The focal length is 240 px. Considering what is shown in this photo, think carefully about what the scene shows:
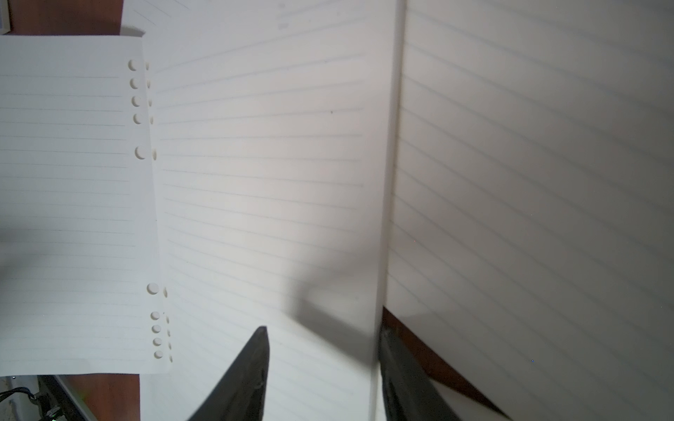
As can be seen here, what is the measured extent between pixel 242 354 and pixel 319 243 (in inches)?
1.77

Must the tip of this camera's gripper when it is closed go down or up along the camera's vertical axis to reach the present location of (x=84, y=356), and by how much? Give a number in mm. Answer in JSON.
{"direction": "down", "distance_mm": 55}

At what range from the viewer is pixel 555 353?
2.73 inches

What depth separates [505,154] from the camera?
0.068 metres

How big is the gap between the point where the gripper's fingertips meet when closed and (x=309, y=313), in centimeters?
1.7

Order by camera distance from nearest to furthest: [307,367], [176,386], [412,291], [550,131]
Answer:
[550,131], [412,291], [307,367], [176,386]

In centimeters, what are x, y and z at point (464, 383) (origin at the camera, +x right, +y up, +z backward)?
(4.7, -5.7, -8.2)

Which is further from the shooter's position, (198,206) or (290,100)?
(198,206)

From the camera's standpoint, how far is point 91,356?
18.0 cm

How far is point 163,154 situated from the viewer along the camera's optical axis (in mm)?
140

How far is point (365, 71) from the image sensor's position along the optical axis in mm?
79

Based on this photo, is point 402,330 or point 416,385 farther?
point 402,330

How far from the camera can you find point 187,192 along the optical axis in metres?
0.133

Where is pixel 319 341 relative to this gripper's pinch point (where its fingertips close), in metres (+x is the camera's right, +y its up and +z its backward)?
(-0.005, -0.005, -0.012)

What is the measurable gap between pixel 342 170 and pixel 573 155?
0.065 m

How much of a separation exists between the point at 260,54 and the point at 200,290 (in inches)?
4.86

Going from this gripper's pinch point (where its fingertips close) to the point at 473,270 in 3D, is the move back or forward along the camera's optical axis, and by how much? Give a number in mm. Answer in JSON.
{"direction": "back", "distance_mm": 19}

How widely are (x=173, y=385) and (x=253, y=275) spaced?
0.446 ft

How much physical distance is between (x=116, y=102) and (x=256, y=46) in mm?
118

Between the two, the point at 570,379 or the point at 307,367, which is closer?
the point at 570,379

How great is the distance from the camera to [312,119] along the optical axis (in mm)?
90

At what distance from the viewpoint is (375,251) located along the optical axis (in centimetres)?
8.9

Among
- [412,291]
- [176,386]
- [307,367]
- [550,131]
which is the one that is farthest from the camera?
[176,386]

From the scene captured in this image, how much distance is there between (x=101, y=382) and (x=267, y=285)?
0.296 meters

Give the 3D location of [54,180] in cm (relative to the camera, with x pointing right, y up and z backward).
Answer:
(-18.8, 1.8, -16.1)

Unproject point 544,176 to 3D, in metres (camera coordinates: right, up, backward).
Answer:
(0.059, 0.008, -0.064)

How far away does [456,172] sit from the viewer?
0.074 meters
